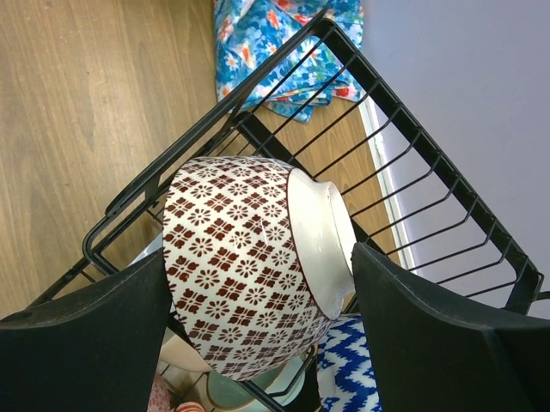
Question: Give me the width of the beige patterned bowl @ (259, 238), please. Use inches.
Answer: It measures about 3.0 inches.

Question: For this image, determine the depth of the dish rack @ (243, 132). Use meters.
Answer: 0.398 meters, roughly.

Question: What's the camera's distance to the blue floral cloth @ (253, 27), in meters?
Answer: Approximately 0.437 meters.

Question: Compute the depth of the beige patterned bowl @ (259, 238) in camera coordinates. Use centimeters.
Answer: 13.2 centimeters, roughly.

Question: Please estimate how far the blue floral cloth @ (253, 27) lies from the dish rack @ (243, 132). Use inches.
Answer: Estimated: 6.0 inches.

